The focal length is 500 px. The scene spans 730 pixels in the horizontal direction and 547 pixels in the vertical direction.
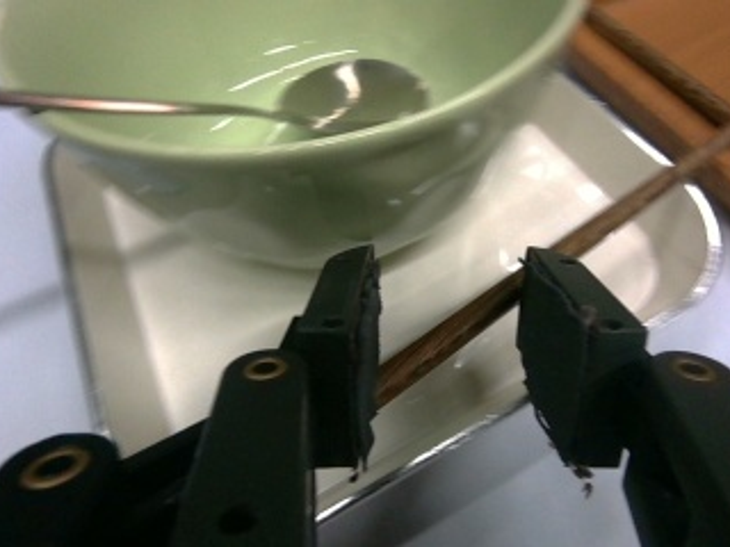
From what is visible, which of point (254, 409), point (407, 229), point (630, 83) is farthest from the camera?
point (630, 83)

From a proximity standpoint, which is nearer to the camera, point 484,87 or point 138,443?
point 484,87

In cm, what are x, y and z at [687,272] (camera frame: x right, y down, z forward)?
(8.0, 0.0, 11.6)

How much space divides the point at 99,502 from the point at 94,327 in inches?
3.09

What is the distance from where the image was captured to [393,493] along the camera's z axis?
11.1 centimetres

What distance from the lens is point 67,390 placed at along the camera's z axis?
0.135 meters

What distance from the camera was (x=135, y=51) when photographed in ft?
0.452

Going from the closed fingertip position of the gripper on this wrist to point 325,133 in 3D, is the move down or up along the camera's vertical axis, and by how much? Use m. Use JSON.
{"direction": "up", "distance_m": 0.043}

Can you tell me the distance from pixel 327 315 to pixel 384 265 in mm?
67

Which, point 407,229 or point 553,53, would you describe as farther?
point 407,229

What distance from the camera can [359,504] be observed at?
0.110 metres

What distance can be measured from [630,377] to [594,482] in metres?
0.052

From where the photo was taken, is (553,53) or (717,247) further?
(717,247)

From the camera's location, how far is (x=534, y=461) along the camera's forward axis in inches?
4.33

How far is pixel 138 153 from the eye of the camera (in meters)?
0.075

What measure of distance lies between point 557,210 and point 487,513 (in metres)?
0.085

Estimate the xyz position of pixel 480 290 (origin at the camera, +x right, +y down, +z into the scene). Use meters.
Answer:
(0.031, 0.005, 0.132)

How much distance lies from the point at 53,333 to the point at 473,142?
0.127 m

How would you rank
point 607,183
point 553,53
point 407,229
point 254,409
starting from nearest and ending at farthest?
1. point 254,409
2. point 553,53
3. point 407,229
4. point 607,183

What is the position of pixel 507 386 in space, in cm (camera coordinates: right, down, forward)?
(3.4, 2.7, 11.7)

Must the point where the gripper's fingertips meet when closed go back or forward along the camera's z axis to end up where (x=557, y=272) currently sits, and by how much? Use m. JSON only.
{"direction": "back", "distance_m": 0.027}

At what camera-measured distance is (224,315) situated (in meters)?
0.139

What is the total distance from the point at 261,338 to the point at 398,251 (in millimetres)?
44

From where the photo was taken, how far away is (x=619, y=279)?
12.9 centimetres

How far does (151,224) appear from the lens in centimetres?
15.8

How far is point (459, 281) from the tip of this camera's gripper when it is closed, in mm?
25

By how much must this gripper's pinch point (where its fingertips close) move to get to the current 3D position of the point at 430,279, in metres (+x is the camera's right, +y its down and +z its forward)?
(-0.001, -0.001, 0.025)
